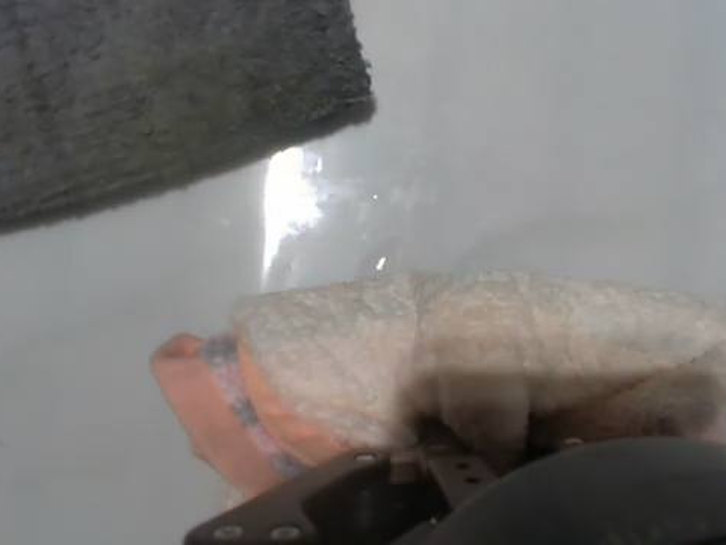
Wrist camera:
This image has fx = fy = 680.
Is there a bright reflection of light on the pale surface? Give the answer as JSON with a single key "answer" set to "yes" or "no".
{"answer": "yes"}

What distance is the cloth @ (477, 371) from the camera at (centimeters)?
about 15.0 cm

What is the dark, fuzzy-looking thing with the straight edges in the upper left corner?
It looks like a dark grey piece of fabric, such as a towel or a mat.

For the spot at pixel (292, 189) and the spot at pixel (625, 374), which is farther from the camera?
the spot at pixel (292, 189)

How far back from the lens is the spot at pixel (611, 164) (centimeters)?
about 25.0 cm

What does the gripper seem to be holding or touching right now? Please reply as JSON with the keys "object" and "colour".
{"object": "cloth", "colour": "beige and orange"}

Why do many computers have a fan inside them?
The fan moves air over the hot parts to keep them from overheating.

